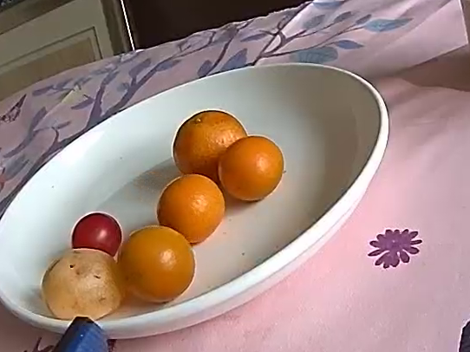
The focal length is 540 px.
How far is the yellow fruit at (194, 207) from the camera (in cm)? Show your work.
Real size ≈ 3.4 cm
Edge pixels: (165, 189), (219, 223)
Size in the image = √((219 − 165)² + (223 − 189)²) = 64 px
Distance from the camera = focal length × real size ÷ size in the image = 540 × 3.4 ÷ 64 = 28.7 cm
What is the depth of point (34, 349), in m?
0.26
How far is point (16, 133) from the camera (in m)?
0.56
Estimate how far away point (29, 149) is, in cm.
50.3
